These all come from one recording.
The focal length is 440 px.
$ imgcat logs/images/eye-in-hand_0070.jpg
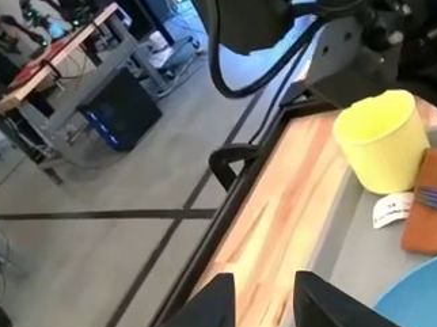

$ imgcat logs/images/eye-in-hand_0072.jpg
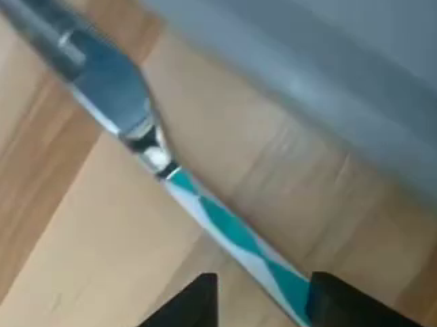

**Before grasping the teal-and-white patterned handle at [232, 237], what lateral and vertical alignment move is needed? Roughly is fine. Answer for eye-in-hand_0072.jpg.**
0.01 m left; 0.01 m up

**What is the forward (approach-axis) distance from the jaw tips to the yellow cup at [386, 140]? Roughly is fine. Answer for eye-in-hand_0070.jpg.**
0.34 m

